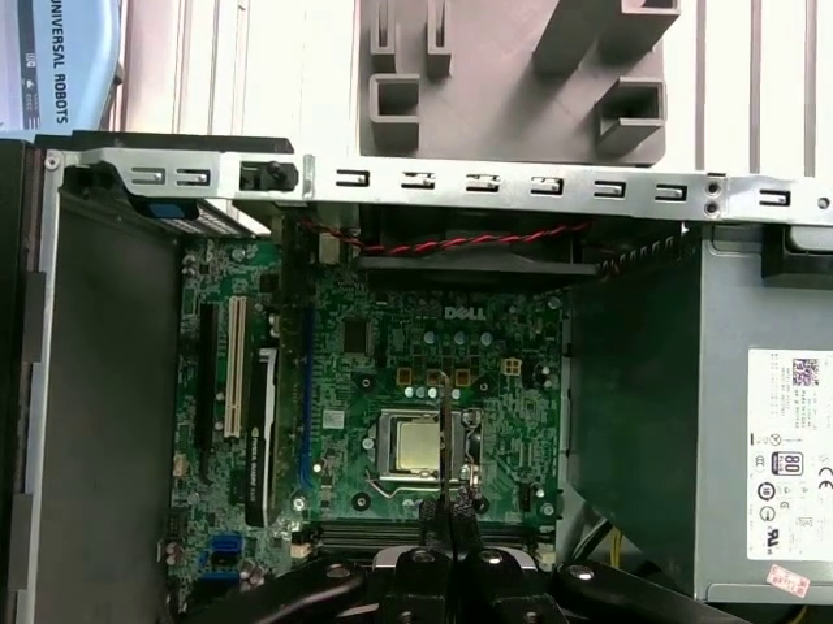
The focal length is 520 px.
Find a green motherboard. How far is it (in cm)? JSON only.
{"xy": [352, 363], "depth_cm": 32.8}
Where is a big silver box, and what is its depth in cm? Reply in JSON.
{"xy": [667, 332], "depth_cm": 21.5}
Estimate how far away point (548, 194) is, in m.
0.18
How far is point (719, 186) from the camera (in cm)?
17.8
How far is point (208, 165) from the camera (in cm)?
17.2
